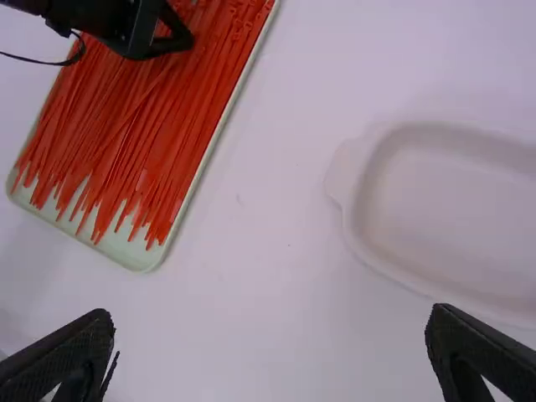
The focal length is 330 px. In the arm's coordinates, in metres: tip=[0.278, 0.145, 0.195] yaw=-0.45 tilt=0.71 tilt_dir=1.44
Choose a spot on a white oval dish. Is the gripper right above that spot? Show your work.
White oval dish: at (451, 218)
Going straight down, the gripper lands at: (334, 290)
Offset right in the picture ≈ 0.108 m
Offset up in the picture ≈ 0.063 m
Picture right, in the arm's axes = (cos(yaw), sin(yaw)) = (cos(-0.45), sin(-0.45)) = (0.900, -0.435)
Picture up, in the arm's axes = (-sin(yaw), cos(yaw)) = (0.435, 0.900)
Move = offset right × picture right + offset up × picture up = 0.108 × (0.900, -0.435) + 0.063 × (0.435, 0.900) = (0.125, 0.010) m
New position = tip + move = (0.278, 0.145) + (0.125, 0.010) = (0.403, 0.155) m
Length of the move = √(0.125² + 0.010²) = 0.125 m
Lined up (within 0.02 m)? 0.125 ≥ 0.02, so no
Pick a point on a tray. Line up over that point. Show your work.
Tray: at (126, 251)
Going straight down, the gripper lands at: (334, 290)
Offset right in the picture ≈ -0.234 m
Offset up in the picture ≈ 0.043 m
Picture right, in the arm's axes = (cos(yaw), sin(yaw)) = (cos(-0.45), sin(-0.45)) = (0.900, -0.435)
Picture up, in the arm's axes = (-sin(yaw), cos(yaw)) = (0.435, 0.900)
Move = offset right × picture right + offset up × picture up = -0.234 × (0.900, -0.435) + 0.043 × (0.435, 0.900) = (-0.192, 0.140) m
New position = tip + move = (0.278, 0.145) + (-0.192, 0.140) = (0.086, 0.285) m
Length of the move = √((-0.192)² + 0.140²) = 0.238 m
Lined up already (within 0.02 m)? 0.238 ≥ 0.02, so no
